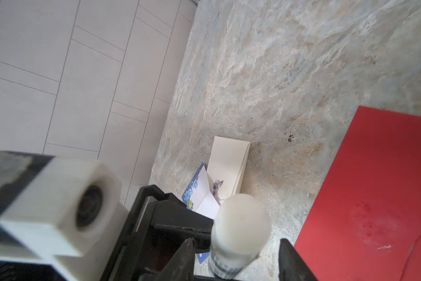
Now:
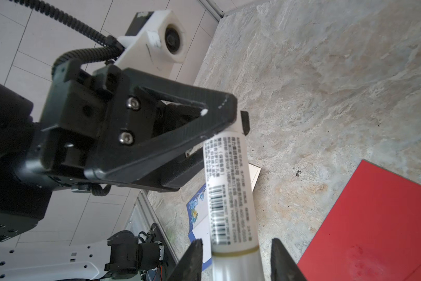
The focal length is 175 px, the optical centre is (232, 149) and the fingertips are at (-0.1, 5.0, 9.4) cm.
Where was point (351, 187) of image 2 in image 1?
[349, 140]
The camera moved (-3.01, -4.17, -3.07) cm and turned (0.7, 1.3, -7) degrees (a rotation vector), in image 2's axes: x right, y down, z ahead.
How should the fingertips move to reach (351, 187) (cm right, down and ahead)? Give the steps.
Match in image 1: (349, 140)
Lens distortion: small, but non-square pixels can throw off triangulation
Estimated depth: about 24.9 cm
Right of the camera: about 17.0 cm
Down from the camera: about 5.0 cm
Offset = (right, down, depth) - fingertips = (17.0, 5.0, 24.9) - (-0.1, 5.0, 9.4) = (17.1, 0.0, 15.5) cm
Between the fingers? no
